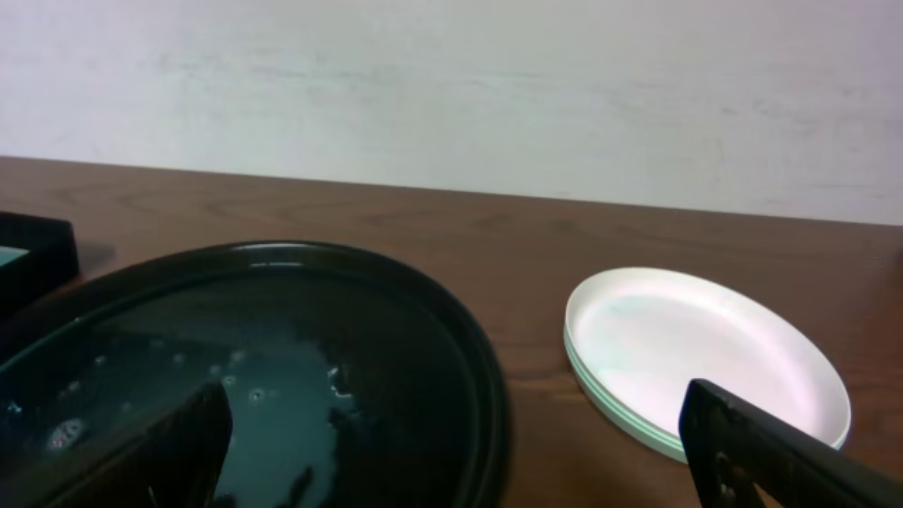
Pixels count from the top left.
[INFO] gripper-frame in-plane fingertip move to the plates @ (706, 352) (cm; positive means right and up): (20, -15)
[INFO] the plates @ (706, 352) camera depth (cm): 36
